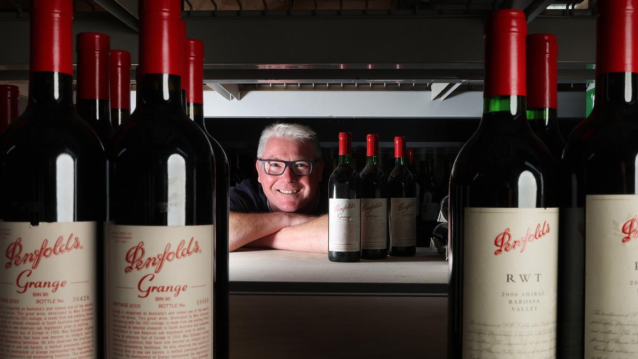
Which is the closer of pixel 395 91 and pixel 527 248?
pixel 527 248

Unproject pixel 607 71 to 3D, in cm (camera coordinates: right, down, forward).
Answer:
(21, -8, 39)

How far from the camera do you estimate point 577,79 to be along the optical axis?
2.29 ft

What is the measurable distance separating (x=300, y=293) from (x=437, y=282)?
205 millimetres

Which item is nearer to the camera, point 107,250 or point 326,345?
point 107,250

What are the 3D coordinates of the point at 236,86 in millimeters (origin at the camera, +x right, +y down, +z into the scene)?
(-288, -328, 1867)

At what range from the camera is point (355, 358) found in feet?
1.63

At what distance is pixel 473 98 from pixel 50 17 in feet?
5.89

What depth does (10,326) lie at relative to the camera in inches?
14.0

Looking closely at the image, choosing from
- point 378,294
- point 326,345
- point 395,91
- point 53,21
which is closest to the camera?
point 53,21

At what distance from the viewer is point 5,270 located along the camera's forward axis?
355mm

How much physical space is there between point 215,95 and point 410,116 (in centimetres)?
73

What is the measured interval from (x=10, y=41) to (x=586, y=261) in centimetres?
58

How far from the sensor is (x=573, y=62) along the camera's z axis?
0.57 metres

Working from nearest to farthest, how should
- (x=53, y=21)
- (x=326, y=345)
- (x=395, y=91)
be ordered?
(x=53, y=21) < (x=326, y=345) < (x=395, y=91)

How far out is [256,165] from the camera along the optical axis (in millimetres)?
2106

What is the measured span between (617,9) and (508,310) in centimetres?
22

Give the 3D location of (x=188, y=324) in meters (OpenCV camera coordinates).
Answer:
(-0.09, 0.10, 0.37)

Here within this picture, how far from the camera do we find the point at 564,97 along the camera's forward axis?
80.2 inches

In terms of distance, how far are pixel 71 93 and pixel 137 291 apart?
153 millimetres

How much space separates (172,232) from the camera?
0.36 meters

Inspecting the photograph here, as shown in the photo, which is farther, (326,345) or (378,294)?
(378,294)

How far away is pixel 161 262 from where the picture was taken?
0.36m
